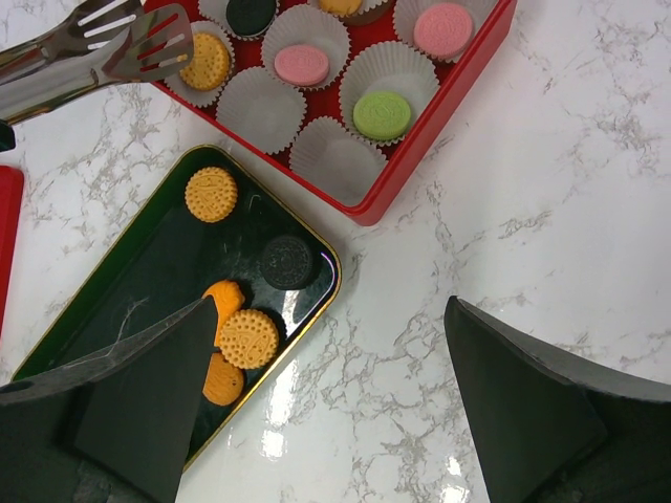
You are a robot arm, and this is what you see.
(1) How far off is the surface at [209, 383] from whoever took this picture?
Options: 610 mm | 339 mm
Solution: 339 mm
(2) How far does the surface at [433, 391] lie from the point of view of this shot?
Options: 307 mm | 144 mm | 68 mm | 653 mm
Solution: 307 mm
(3) quick check: the surface at [167, 451] or the surface at [564, 294] closer to cam?
Options: the surface at [167, 451] | the surface at [564, 294]
Solution: the surface at [167, 451]
(4) What distance separates the surface at [586, 421] from the camera?
Options: 66 mm | 43 mm
Solution: 66 mm
(5) the depth at the surface at [276, 291]?
Options: 685 mm | 340 mm
Solution: 340 mm
